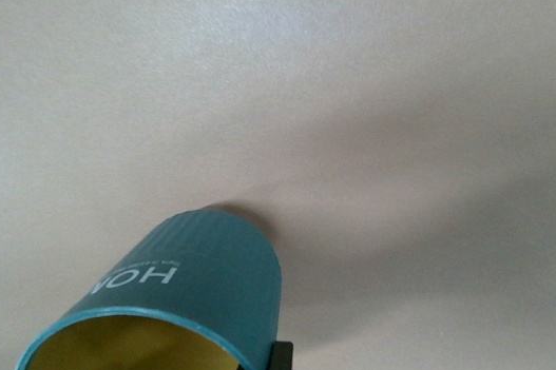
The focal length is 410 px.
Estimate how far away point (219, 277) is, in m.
0.144
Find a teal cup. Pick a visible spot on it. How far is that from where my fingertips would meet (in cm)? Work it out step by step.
Where the fingertips would meet: at (271, 366), depth: about 16.4 cm
Teal cup: at (184, 311), depth: about 12.0 cm
Forward = object depth - fingertip depth = 12.0 - 16.4 = -4.4 cm
Right of the fingertips: about -2.3 cm
Down from the fingertips: about -3.2 cm
Straight-line distance = sqrt(forward^2 + right^2 + down^2) = sqrt((-4.4)^2 + (-2.3)^2 + (-3.2)^2) = 5.9 cm
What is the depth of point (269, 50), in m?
0.193
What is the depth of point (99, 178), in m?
0.226
